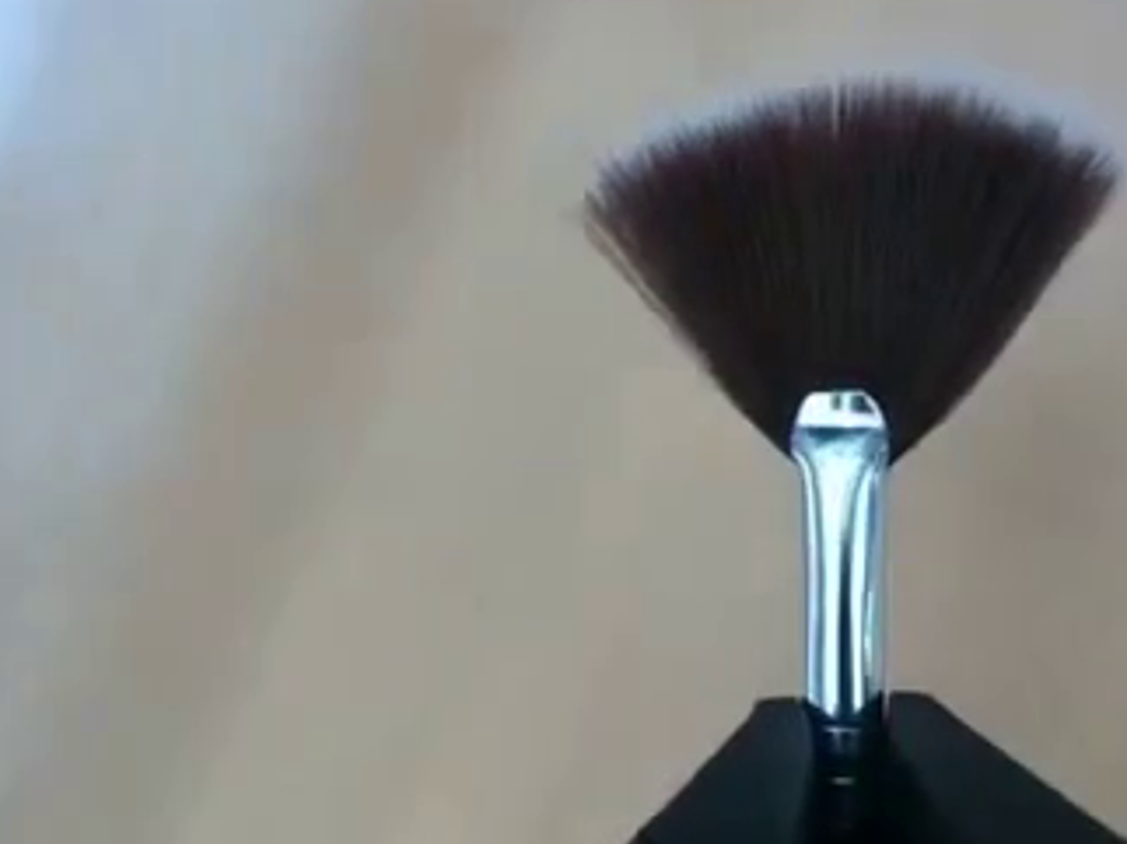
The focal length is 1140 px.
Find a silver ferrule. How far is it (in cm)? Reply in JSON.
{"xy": [841, 439], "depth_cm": 9.7}
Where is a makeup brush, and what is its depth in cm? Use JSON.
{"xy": [841, 222], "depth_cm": 10.1}
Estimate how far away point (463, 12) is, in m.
0.193
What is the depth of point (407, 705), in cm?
18.9
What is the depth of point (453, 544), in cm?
18.8
